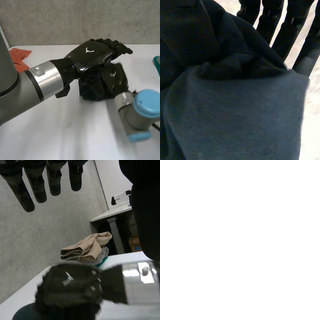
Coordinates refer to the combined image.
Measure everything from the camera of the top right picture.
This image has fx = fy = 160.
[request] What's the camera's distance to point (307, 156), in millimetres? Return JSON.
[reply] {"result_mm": 537}
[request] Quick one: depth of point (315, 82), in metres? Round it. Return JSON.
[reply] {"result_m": 0.56}
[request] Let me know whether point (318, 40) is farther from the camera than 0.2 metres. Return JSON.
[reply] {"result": false}
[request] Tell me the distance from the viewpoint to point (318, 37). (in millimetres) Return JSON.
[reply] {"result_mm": 115}
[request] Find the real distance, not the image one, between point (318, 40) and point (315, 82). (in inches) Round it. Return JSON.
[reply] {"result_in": 20}
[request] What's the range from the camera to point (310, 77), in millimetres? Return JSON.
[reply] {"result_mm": 567}
